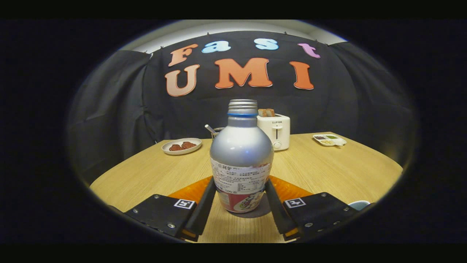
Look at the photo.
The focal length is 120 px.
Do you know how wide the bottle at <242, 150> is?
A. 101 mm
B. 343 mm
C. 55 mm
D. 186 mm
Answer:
C
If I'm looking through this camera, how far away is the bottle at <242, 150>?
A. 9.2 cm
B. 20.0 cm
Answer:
A
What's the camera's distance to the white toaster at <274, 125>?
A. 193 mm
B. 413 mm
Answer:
B
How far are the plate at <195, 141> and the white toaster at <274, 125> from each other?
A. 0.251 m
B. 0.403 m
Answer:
B
